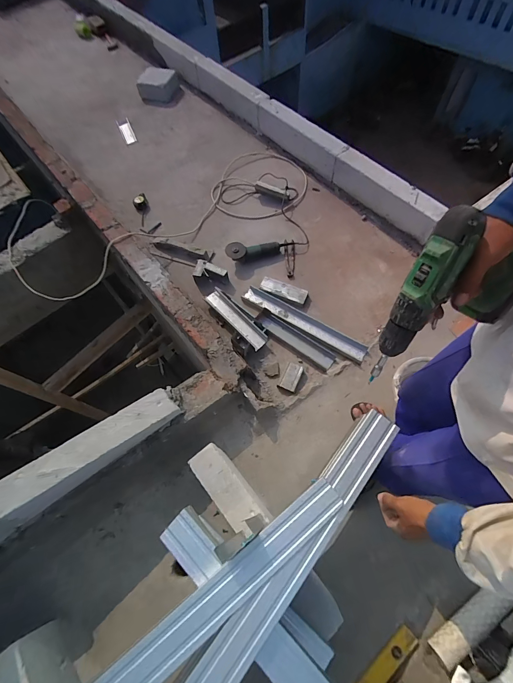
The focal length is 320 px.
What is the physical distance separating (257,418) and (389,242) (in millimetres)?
1079

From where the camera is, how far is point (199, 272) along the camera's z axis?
4.711 feet

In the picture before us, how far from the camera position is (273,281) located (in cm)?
147.2

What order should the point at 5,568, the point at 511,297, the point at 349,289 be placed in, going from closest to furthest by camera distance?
the point at 511,297 < the point at 5,568 < the point at 349,289

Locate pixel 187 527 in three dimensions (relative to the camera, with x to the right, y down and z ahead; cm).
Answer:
(-15.0, 40.3, 69.8)

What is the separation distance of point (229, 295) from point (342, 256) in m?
0.59

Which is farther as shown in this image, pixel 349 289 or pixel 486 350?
pixel 349 289

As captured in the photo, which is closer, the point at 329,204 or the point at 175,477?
the point at 175,477

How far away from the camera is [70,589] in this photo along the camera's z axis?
3.494 ft

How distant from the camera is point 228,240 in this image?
1.63 metres

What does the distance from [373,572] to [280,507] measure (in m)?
0.34

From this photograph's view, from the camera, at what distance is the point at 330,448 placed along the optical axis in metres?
1.20

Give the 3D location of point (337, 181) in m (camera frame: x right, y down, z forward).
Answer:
(0.429, -0.850, 1.713)

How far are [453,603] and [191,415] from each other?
98.1cm

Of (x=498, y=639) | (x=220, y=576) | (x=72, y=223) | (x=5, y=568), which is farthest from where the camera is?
(x=72, y=223)

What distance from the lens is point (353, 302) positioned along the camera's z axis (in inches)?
57.51

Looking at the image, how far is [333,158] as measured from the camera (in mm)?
1650

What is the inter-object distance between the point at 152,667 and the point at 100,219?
5.115 ft

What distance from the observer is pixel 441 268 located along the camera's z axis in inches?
14.37

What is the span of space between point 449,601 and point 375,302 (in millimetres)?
1078

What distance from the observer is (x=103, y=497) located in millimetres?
1074

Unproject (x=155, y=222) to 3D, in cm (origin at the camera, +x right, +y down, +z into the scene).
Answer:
(-51.3, -60.3, 163.3)

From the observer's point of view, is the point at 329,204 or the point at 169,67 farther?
the point at 169,67
